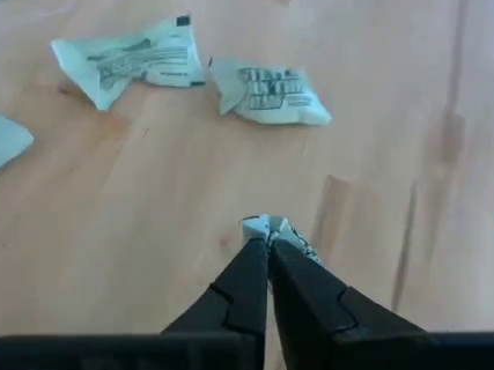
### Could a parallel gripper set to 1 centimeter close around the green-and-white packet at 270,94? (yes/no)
no

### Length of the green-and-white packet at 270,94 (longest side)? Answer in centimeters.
about 4.7 centimeters

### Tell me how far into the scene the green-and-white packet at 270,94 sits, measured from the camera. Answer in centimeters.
about 15.9 centimeters

